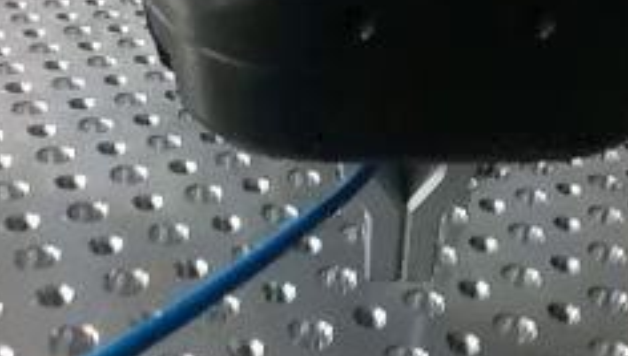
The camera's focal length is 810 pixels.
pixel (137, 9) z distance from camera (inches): 12.3
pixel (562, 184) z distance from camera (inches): 9.0
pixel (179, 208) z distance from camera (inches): 7.7
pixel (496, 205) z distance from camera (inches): 8.5
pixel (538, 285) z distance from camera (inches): 7.2
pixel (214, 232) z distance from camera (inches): 7.4
